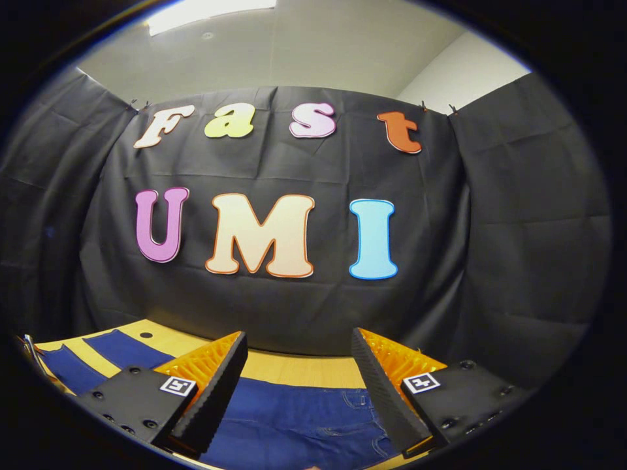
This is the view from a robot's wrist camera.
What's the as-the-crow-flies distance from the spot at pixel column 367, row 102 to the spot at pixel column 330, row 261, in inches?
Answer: 31.5 in.
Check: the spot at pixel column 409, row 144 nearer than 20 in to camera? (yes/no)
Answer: No.
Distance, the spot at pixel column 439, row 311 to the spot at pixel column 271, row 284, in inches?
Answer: 25.2 in.
